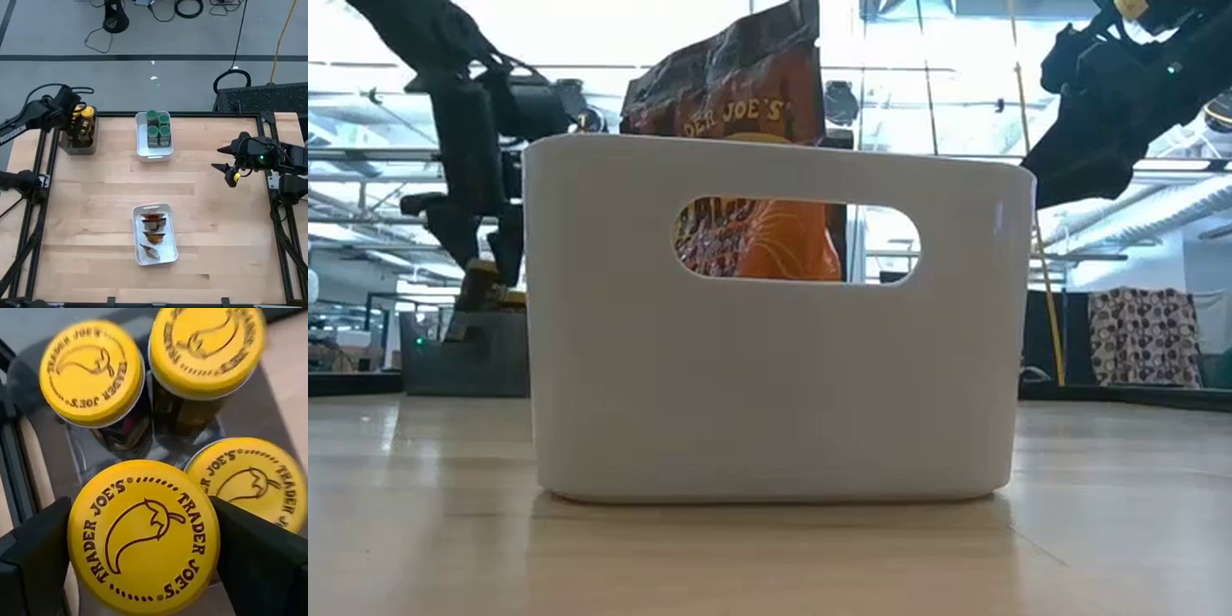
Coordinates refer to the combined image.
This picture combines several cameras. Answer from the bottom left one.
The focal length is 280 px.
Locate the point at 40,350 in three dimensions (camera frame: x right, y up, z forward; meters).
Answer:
(-0.069, 0.068, 0.160)

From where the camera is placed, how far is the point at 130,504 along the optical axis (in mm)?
84

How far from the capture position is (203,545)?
0.280 ft

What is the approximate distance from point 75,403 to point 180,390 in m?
0.044

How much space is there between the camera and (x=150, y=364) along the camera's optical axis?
12.1cm

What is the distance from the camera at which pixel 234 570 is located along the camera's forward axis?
0.086 meters

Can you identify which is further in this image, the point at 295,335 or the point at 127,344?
the point at 295,335

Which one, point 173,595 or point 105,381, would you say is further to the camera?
point 105,381

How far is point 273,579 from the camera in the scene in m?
0.070

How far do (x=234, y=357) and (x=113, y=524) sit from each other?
8.1 cm

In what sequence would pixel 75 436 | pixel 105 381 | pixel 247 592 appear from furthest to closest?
pixel 75 436 → pixel 105 381 → pixel 247 592

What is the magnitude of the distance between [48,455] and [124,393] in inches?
5.38

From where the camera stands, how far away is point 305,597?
0.061m

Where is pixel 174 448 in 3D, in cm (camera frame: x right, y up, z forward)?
(1.4, 1.0, 20.8)

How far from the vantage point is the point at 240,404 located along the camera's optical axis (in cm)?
23.0

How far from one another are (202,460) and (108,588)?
0.197ft

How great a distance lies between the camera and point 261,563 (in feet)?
0.243
